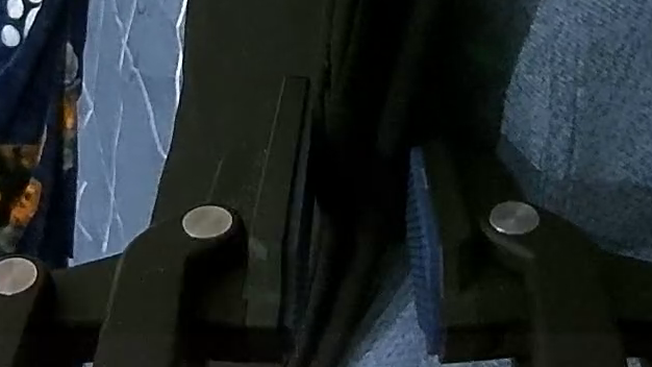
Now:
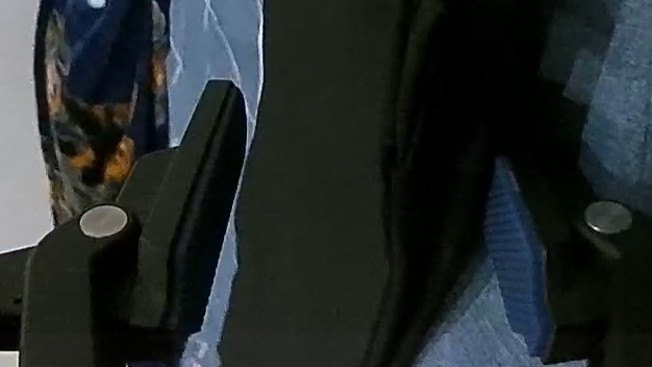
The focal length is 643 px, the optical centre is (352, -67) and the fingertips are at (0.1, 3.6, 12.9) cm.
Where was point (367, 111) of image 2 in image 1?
[297, 117]
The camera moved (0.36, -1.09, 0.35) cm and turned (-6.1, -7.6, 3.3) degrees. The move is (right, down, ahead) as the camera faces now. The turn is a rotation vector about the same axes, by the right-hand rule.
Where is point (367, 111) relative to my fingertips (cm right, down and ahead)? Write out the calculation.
Same point in image 1: (297, 117)
Lens distortion: small
Without the rotation = (297, 117) rotated by (6.1, 7.6, -3.3) degrees = (391, 45)
Shift in y = 45 - 111 = -66 px
Pixels from centre = 45 - (-67) = 112 px
Depth = (focal length * move down - pixels from centre * move ahead) / shift = (643 * (-1.09) - 112 * 0.35) / (-66) = (-700.87 - 39.2) / (-66) = -740.07 / (-66) = 11.2 cm
Right of the camera = (x - centre x) * depth / focal length = (367 - 352) * 11.2 / 643 = 0.3 cm
Down from the camera = (y - centre y) * depth / focal length = (111 - (-67)) * 11.2 / 643 = 3.1 cm
From the fingertips = (right, down, depth) - fingertips = (0.3, 3.1, 11.2) - (0.1, 3.6, 12.9) = (0.2, -0.5, -1.7) cm
Would closing now pinch that exact spot? yes
